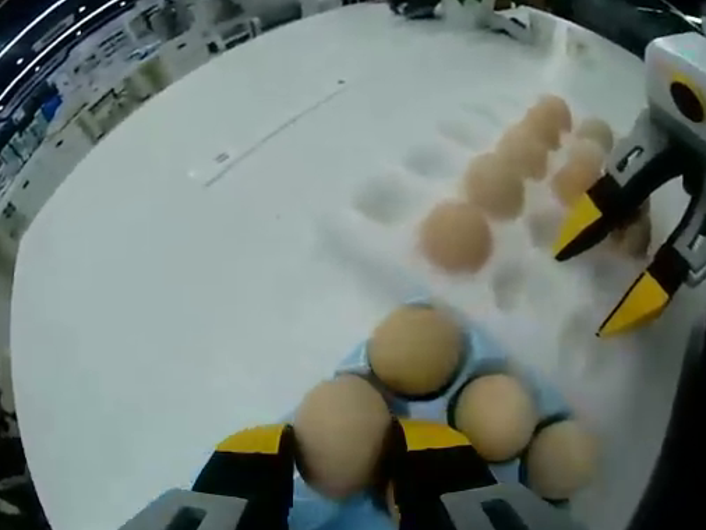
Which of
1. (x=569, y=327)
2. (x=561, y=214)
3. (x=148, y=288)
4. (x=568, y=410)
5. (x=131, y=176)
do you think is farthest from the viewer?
(x=131, y=176)

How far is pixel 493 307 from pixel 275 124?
318 mm

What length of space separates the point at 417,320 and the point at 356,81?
1.231 feet

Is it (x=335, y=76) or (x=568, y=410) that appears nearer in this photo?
(x=568, y=410)

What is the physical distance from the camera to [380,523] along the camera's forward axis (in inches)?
3.78

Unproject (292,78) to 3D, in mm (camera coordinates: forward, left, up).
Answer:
(410, 94, 308)

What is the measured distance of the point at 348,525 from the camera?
95mm

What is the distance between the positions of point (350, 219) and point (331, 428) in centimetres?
13.0

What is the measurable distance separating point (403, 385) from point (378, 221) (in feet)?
0.337

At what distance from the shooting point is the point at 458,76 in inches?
13.82

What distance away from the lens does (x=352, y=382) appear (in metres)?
0.112

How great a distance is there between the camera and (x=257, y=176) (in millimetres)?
277

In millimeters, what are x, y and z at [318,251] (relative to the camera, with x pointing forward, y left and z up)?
(216, 25, 10)

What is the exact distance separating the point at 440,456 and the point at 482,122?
0.265 m

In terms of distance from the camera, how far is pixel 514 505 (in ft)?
0.143

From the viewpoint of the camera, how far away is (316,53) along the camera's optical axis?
472 mm

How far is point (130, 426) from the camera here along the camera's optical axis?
0.159m

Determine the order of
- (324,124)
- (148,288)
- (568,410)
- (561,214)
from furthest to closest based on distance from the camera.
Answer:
(324,124)
(148,288)
(561,214)
(568,410)

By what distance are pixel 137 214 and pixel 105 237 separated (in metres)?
0.062

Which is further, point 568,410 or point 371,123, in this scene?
point 371,123

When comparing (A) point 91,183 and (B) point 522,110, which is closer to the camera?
(B) point 522,110

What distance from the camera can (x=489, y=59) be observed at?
0.390m

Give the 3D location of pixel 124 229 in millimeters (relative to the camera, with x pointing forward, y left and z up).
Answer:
(282, 277, 49)
